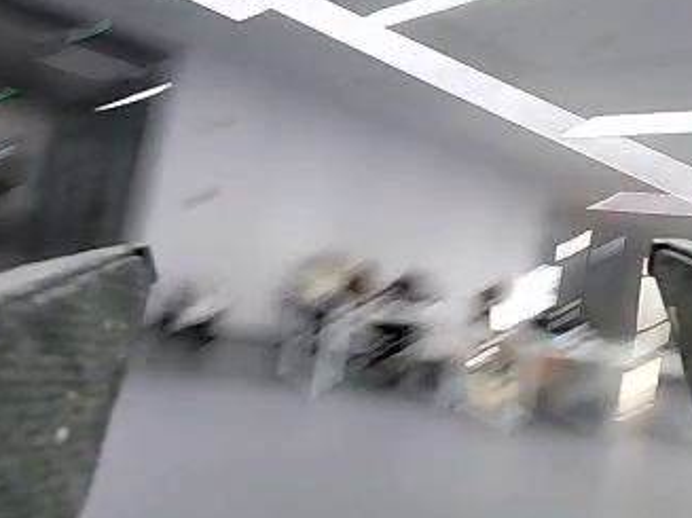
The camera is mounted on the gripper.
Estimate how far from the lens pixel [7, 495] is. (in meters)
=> 0.073 m
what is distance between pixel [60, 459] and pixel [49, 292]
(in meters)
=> 0.020 m
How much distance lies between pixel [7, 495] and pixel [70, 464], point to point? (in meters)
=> 0.010 m
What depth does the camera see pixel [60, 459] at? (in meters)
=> 0.081 m
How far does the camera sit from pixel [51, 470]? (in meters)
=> 0.080 m
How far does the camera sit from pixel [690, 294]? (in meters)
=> 0.080 m
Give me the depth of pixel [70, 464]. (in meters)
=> 0.083 m
